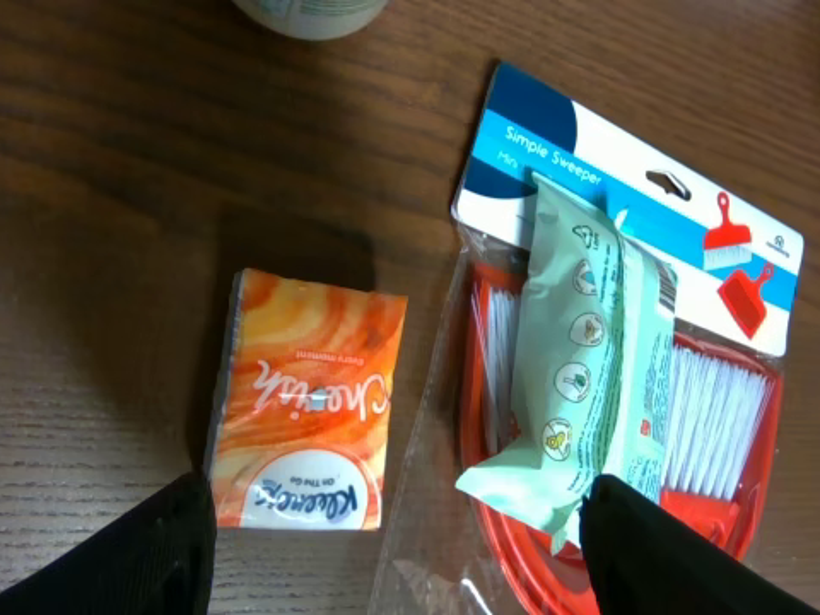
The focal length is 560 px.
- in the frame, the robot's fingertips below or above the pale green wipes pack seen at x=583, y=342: Below
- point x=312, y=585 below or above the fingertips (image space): Below
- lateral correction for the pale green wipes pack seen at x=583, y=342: Right
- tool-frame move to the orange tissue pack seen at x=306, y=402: Left by 0.026 m / down by 0.023 m / forward by 0.061 m
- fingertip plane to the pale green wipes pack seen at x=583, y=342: 0.090 m
